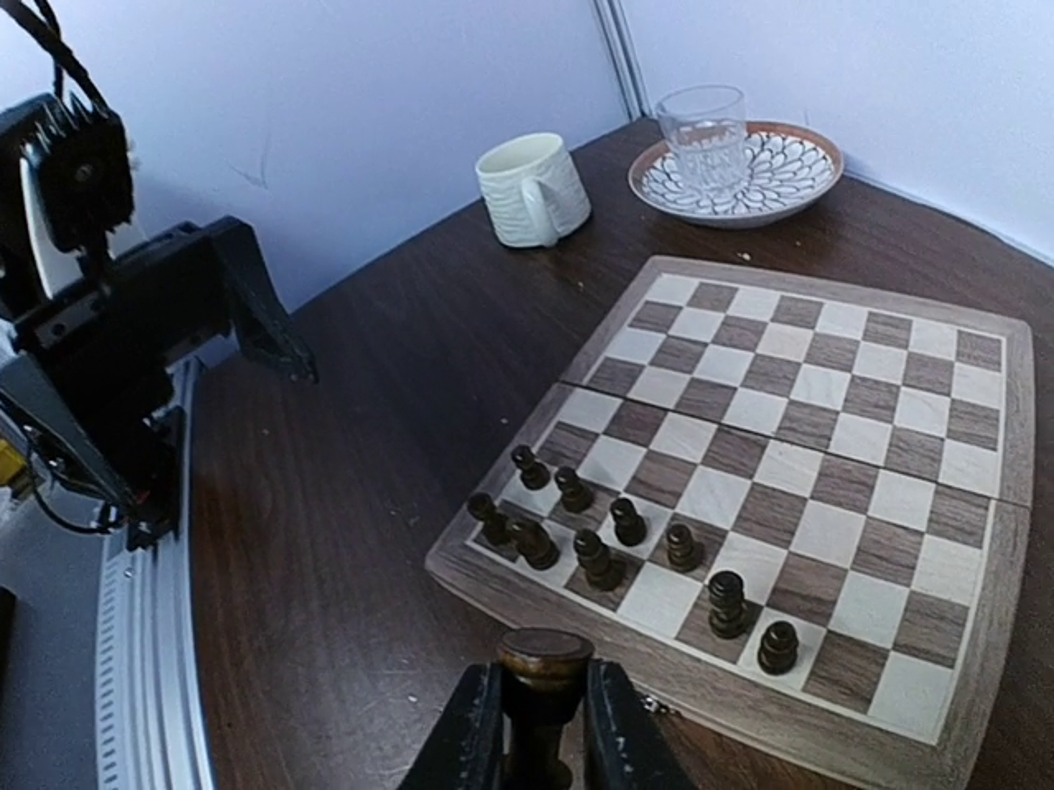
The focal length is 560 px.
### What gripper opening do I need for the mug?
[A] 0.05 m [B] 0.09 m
[B]

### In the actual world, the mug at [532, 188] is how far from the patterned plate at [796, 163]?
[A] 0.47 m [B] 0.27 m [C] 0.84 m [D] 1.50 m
[B]

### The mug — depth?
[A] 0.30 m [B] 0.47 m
[B]

